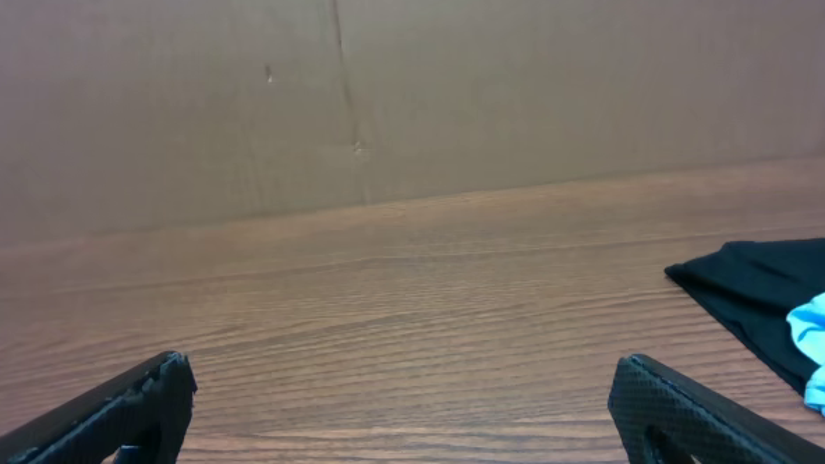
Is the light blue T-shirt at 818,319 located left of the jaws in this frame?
No
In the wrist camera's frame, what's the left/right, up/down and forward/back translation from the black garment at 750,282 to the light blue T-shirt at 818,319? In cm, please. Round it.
1 to the right, then 2 down, then 5 back
